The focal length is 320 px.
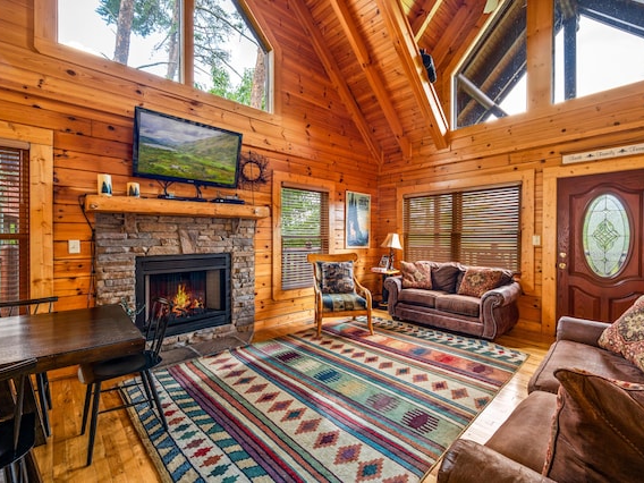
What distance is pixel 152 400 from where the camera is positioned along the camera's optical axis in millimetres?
2400

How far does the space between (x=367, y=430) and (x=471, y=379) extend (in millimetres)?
1209

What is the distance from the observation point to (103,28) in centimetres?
322

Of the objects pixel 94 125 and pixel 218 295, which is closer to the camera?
pixel 94 125

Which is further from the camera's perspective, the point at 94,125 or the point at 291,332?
the point at 291,332

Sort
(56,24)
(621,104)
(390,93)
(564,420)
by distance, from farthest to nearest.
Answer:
(390,93) > (621,104) > (56,24) > (564,420)

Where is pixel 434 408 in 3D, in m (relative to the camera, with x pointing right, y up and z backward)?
(0.82, -1.21, -2.30)

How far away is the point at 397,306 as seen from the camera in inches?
179

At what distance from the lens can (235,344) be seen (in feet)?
12.0

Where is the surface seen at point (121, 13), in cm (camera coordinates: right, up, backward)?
(-205, 235, -336)

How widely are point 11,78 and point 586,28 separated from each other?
19.4ft

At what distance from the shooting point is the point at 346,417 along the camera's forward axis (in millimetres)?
2203

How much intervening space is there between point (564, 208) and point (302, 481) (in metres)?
4.09

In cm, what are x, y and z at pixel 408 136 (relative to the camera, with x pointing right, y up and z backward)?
(146, 176, -534)

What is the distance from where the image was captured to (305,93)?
483 centimetres

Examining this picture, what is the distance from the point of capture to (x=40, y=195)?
282cm

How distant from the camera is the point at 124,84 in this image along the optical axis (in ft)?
10.8

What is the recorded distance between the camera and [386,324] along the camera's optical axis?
4423 mm

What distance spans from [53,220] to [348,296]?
3.13m

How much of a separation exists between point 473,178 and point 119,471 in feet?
16.1

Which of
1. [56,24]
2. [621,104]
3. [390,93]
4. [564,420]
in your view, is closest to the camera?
[564,420]

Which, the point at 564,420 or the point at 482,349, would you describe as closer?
the point at 564,420

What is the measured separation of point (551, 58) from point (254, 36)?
384cm
